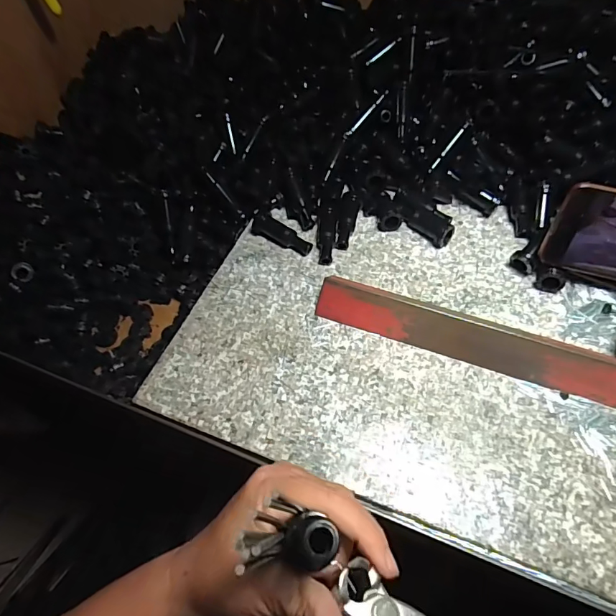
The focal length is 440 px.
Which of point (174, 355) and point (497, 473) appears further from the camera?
point (174, 355)

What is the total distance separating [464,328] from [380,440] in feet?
0.40

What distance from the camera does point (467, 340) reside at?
0.38m

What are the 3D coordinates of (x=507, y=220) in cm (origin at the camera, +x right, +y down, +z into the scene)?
(22.1, -9.6, 48.5)

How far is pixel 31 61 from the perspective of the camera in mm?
462

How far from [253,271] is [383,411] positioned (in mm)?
188

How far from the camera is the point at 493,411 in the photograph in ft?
1.17

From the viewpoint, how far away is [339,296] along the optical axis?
15.60 inches

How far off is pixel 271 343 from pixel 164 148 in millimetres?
243

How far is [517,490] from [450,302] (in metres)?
0.17

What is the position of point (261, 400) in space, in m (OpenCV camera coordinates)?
(-0.038, 0.077, 0.363)

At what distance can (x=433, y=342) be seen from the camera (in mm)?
388

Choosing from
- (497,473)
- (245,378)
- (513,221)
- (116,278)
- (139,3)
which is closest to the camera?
(497,473)

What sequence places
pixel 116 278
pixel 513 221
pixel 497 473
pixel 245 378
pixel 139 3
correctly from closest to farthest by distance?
1. pixel 497 473
2. pixel 245 378
3. pixel 116 278
4. pixel 513 221
5. pixel 139 3

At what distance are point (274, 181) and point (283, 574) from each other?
382mm

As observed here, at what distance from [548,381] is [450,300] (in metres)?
0.11

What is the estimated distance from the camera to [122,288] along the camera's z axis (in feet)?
1.43

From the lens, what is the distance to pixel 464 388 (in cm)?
37.0

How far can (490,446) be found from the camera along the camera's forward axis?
0.34 metres

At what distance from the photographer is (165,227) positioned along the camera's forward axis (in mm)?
457

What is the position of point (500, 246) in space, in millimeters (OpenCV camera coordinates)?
(202, -65, 462)

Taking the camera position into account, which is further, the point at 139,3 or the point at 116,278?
the point at 139,3

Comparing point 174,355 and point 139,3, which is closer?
point 174,355
